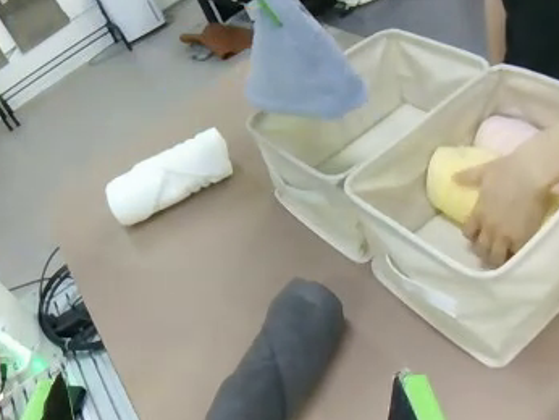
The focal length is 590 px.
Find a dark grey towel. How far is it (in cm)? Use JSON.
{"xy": [280, 369], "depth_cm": 57.6}
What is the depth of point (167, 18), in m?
4.285
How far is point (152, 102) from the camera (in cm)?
332.5
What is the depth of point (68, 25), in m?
4.130
